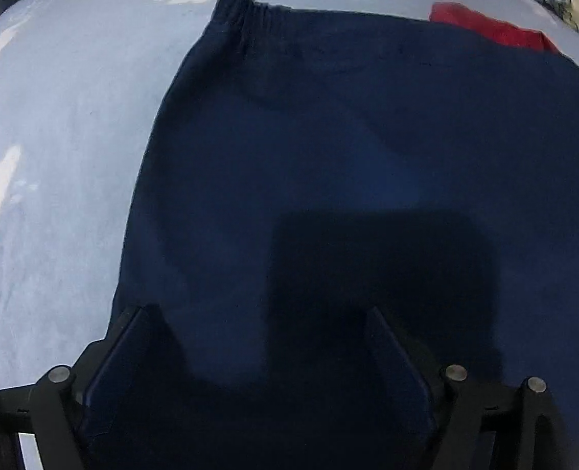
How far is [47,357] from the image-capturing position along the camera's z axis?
13.0 centimetres

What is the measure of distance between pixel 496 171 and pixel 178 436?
8.44 inches

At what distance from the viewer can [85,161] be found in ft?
0.58

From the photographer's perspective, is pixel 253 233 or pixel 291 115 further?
pixel 291 115

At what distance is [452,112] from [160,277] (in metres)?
0.19

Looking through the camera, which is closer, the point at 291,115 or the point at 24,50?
the point at 291,115

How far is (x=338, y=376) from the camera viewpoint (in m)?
0.12

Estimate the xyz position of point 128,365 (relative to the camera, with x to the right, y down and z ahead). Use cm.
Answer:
(-5.4, 4.6, 9.2)

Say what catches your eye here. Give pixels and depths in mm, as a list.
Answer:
- navy garment (400,156): 159 mm
- bed (32,135): 192 mm
- red cloth (491,26): 204 mm

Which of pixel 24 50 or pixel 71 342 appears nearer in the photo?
pixel 71 342

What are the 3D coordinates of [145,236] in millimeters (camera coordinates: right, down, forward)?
(-66, 1, 136)

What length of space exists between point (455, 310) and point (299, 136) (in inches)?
4.64

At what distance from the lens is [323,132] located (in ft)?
0.53

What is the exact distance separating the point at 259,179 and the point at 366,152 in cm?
5.8

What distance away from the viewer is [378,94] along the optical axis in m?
0.18

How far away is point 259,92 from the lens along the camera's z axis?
0.17m

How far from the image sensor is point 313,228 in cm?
14.3

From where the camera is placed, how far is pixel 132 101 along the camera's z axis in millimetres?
198
